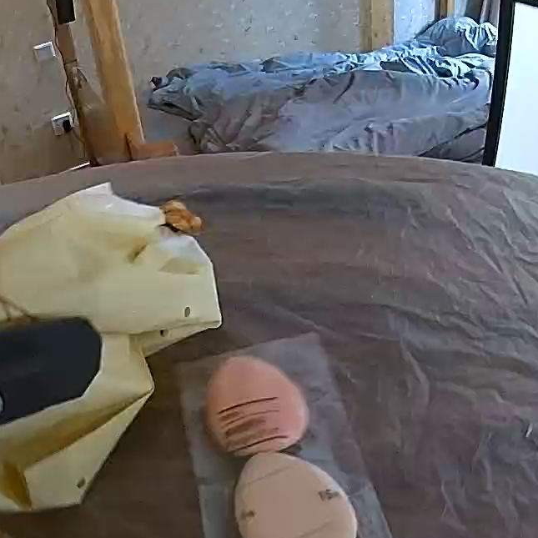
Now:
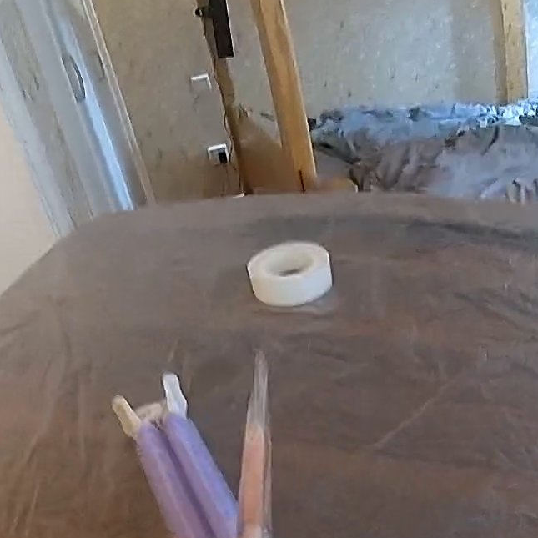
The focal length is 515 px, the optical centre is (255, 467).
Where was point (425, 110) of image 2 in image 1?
[280, 61]
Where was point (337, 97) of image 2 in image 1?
[187, 54]
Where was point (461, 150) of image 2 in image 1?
[310, 99]
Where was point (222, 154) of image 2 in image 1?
[66, 123]
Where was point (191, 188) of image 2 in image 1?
[36, 162]
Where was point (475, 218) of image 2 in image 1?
[246, 175]
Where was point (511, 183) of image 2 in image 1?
[363, 129]
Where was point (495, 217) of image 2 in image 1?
[276, 169]
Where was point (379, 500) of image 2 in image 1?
out of view
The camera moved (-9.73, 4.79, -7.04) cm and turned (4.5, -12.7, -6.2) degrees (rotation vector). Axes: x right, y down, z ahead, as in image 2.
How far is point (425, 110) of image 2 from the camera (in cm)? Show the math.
Match in image 1: (280, 61)
Lens distortion: too large to triangulate
Depth ~ 184.1 cm
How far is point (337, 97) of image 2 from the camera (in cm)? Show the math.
Match in image 1: (187, 54)
Lens distortion: too large to triangulate
Depth ~ 209.1 cm
